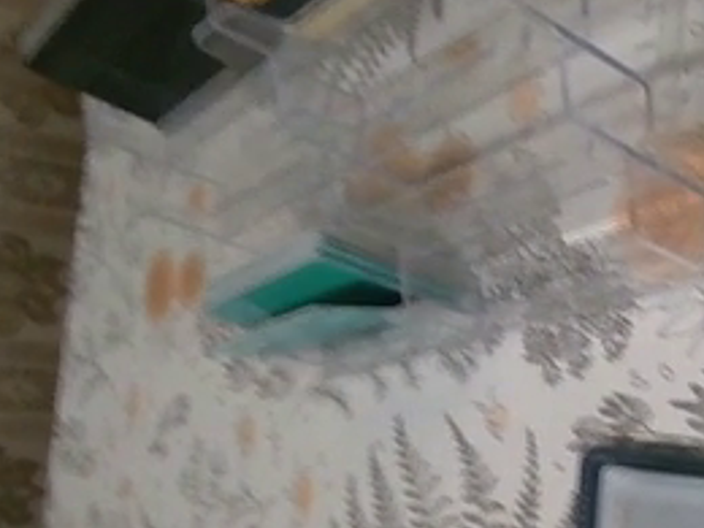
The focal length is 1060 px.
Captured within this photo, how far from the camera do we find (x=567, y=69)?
330 millimetres

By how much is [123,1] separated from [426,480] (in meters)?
0.176

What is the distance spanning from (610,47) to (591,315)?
79mm

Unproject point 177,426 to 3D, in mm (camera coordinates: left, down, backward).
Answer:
(86, 82, -548)

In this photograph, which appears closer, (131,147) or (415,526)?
(415,526)

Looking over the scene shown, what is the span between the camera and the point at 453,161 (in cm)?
37.4

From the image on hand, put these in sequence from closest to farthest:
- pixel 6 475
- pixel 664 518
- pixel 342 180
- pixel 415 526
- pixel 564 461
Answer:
pixel 664 518, pixel 564 461, pixel 415 526, pixel 342 180, pixel 6 475

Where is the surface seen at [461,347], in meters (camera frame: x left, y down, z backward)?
(-0.037, 0.028, -0.357)

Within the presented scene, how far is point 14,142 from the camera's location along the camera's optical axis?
766 mm

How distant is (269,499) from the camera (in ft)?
1.493

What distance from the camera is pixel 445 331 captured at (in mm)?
365

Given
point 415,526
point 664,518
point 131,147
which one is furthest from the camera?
point 131,147

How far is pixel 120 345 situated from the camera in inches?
24.74

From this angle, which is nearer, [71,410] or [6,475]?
[71,410]

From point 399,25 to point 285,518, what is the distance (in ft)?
0.662

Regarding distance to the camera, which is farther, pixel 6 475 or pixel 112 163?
pixel 6 475

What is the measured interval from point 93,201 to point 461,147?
1.243 feet

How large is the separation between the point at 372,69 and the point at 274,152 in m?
0.079

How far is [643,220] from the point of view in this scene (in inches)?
11.50

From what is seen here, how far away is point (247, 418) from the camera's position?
48.2 centimetres

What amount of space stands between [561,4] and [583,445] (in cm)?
13.9

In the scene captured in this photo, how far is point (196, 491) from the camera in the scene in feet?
1.704

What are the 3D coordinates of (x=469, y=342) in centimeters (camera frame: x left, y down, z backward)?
(-3.9, 2.6, -35.3)
